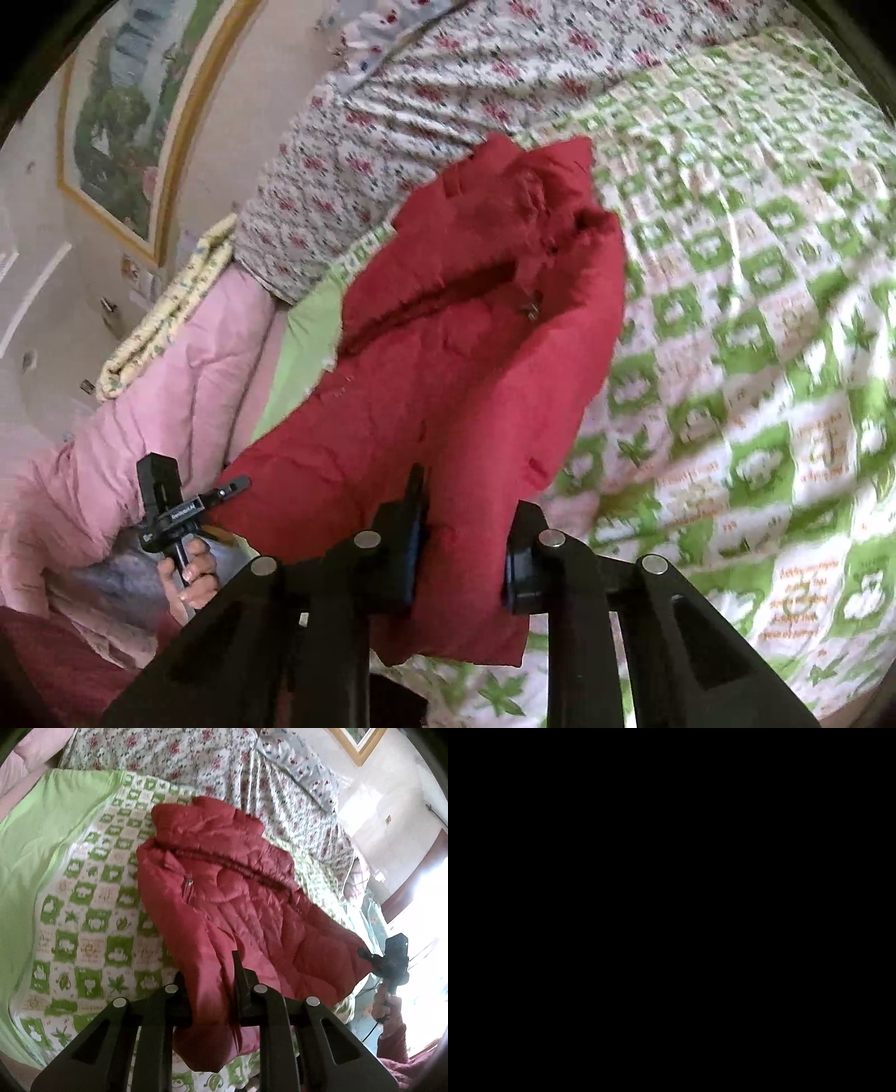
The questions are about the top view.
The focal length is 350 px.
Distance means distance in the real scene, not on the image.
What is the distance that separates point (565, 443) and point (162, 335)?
1.001 m

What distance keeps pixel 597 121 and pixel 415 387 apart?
18.43 inches

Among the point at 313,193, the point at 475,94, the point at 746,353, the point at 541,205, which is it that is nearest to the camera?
the point at 746,353

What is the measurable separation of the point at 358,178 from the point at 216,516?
638mm

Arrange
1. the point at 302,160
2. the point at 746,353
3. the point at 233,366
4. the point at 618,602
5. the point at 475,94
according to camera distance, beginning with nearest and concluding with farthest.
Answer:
the point at 618,602 < the point at 746,353 < the point at 475,94 < the point at 302,160 < the point at 233,366

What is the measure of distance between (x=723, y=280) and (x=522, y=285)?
0.170 meters

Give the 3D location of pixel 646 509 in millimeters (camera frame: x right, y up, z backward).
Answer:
(97, -64, -147)

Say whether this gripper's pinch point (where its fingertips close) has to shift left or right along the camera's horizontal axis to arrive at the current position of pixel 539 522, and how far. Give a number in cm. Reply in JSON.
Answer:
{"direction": "right", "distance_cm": 2.3}

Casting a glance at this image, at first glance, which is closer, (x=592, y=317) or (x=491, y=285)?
(x=592, y=317)

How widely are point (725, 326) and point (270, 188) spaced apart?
87.0 cm

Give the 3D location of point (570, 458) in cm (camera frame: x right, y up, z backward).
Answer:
(7.6, -4.9, -21.3)

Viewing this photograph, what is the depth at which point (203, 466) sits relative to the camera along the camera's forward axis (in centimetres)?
66.6

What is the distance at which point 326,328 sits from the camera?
2.724 ft

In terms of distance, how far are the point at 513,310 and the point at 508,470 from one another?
227 mm

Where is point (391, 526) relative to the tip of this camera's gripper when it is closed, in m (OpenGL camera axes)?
(-0.018, -0.002, 0.043)

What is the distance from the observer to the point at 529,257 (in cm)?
29.2

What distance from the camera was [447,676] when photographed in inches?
6.40

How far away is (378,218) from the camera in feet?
2.194

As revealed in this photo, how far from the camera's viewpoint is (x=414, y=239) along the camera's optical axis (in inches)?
16.66

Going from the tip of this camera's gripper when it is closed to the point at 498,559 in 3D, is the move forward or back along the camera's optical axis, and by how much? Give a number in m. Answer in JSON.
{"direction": "back", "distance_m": 0.053}

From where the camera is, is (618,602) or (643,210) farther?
(643,210)

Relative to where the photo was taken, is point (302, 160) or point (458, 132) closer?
point (458, 132)

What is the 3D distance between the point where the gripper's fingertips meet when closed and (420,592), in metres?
0.060

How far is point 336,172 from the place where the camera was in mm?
578

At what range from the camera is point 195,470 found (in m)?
0.642

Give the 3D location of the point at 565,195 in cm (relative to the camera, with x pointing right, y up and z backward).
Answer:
(11.6, 19.7, -30.9)

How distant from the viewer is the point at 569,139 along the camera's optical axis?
33.2 centimetres
